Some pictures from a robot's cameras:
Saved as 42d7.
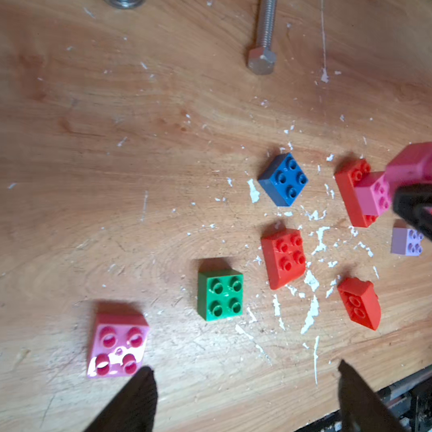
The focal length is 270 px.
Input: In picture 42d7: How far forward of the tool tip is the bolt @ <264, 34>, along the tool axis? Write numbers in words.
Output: twenty centimetres
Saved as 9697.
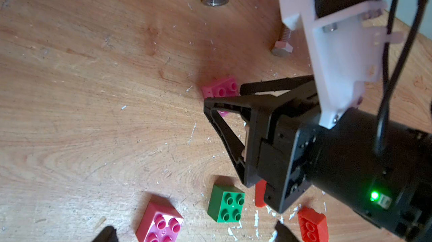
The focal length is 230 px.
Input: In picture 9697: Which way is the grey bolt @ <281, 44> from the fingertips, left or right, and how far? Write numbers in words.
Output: ten centimetres right
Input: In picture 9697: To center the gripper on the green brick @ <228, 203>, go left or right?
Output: right
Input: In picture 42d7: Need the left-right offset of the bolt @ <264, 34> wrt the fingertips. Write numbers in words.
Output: two centimetres right
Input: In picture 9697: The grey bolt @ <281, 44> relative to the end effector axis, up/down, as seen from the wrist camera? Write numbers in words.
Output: three centimetres up
